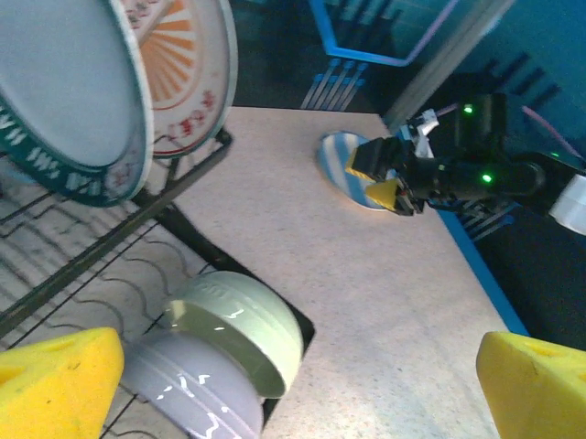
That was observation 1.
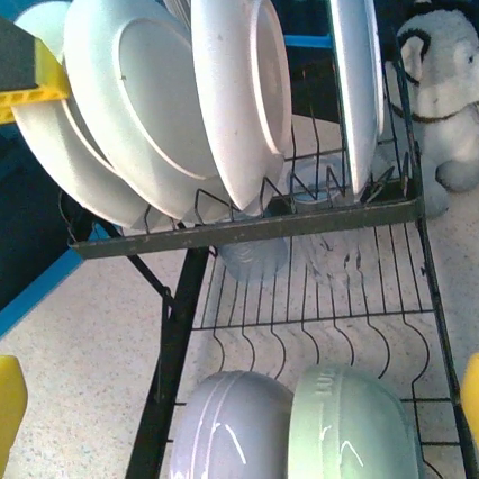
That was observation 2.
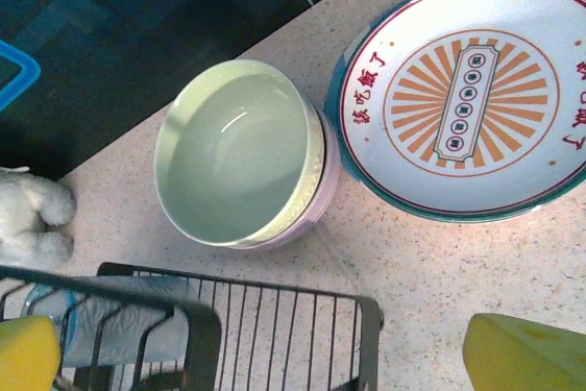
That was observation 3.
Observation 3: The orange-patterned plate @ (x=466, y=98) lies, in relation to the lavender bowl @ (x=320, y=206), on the right side of it in the image.
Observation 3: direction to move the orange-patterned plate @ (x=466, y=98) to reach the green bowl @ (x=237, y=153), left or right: left
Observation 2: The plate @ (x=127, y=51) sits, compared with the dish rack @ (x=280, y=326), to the left in the photo.
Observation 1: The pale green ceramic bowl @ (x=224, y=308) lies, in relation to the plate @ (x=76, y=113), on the right side of it in the image.
